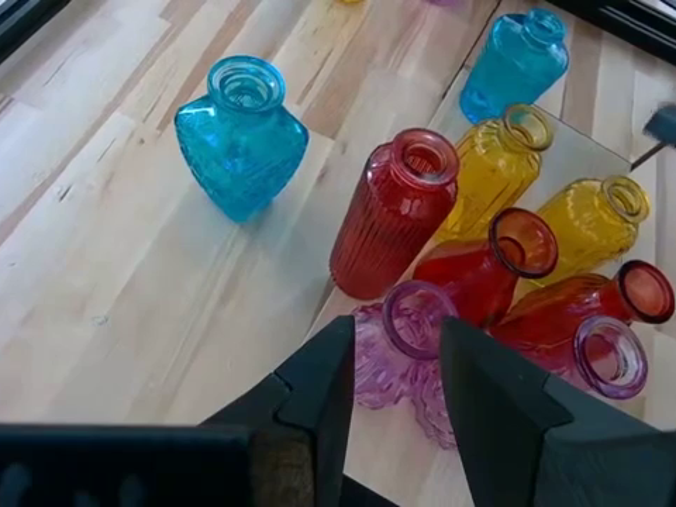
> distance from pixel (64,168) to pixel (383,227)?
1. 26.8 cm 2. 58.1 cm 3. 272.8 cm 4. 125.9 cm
1
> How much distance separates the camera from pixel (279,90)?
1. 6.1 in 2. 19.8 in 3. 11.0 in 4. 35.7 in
3
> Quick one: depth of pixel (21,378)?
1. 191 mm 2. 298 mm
2
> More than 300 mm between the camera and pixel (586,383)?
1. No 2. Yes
1
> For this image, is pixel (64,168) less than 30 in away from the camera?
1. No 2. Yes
2
